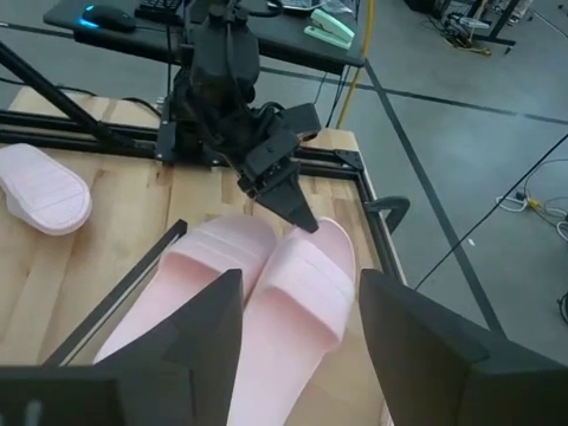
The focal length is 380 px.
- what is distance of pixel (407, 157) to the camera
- 2.52 m, roughly.
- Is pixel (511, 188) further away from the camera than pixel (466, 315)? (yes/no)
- Yes.
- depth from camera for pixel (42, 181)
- Approximately 0.58 m.
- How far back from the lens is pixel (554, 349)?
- Looks like 1.74 m.
